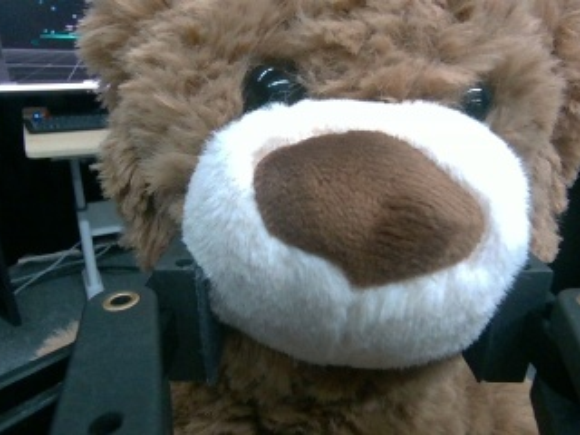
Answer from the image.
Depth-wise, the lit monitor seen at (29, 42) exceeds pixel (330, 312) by 1170 mm.
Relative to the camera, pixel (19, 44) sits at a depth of 1222 mm.
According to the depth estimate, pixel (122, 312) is 68 mm from the camera.
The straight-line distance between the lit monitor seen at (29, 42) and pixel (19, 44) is 30 mm.
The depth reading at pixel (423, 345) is 66 mm.
